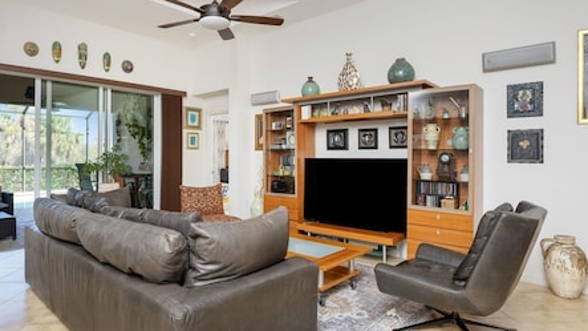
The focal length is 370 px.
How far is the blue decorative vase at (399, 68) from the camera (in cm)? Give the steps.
Opposite edges: (387, 72), (415, 72)
True span ~ 31.0 cm
Span in pixels = 415 - 387 = 28 px
Depth = focal length * true span / span in pixels = 370 * 31.0 / 28 = 409.6 cm
